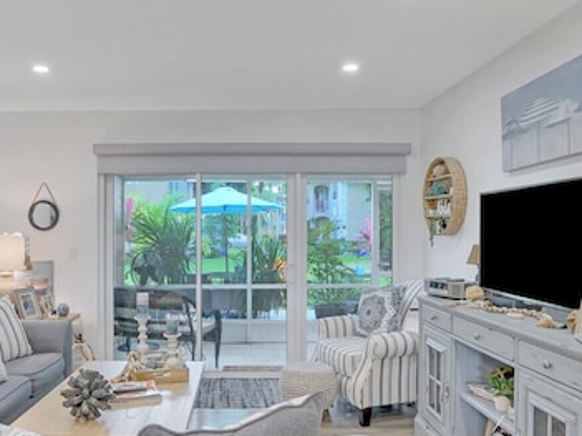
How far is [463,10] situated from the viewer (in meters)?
2.67

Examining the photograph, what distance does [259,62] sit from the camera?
3320mm

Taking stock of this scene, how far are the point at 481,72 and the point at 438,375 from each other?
80.0 inches

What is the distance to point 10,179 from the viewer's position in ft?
14.3

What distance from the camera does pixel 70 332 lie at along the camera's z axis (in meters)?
3.61

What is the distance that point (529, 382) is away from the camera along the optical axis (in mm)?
2148

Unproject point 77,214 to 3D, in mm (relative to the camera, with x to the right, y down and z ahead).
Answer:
(-1941, -29, 4406)

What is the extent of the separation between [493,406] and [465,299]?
29.2 inches

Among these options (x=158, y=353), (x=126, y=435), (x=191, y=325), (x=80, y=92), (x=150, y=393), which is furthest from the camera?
(x=191, y=325)

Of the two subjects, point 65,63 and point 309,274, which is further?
point 309,274

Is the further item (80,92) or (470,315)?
(80,92)

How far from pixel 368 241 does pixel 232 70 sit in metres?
2.08

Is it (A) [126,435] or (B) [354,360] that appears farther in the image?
(B) [354,360]

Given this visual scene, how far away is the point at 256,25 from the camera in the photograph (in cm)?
274

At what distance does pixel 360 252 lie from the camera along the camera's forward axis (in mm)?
4734

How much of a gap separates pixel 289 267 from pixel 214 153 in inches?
48.5

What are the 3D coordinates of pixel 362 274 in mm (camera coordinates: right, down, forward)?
(639, 528, 4732)

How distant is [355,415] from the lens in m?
3.70

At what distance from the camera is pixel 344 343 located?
3.82 m

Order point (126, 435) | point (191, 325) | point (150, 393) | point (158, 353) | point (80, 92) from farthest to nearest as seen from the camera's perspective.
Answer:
1. point (191, 325)
2. point (80, 92)
3. point (158, 353)
4. point (150, 393)
5. point (126, 435)

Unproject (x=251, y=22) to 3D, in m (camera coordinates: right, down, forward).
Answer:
(-0.22, -1.02, 2.70)

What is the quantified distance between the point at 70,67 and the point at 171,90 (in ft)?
2.63

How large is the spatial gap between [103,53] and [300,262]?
245 centimetres
